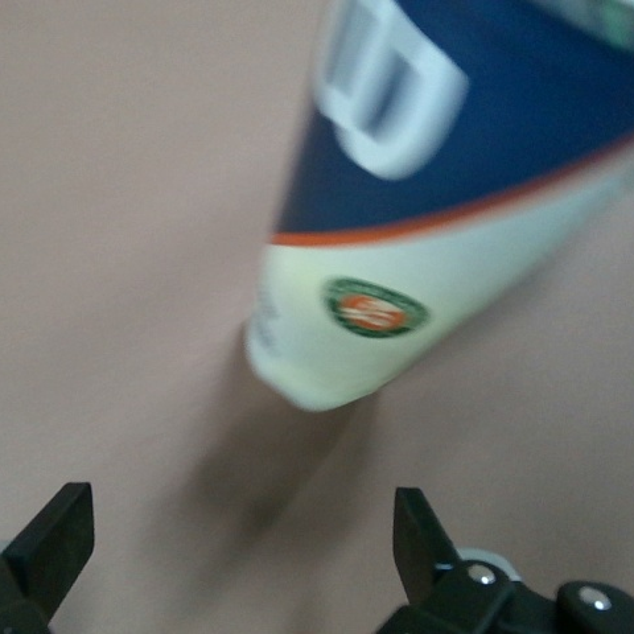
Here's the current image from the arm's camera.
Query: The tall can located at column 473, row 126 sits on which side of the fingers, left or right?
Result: Right.
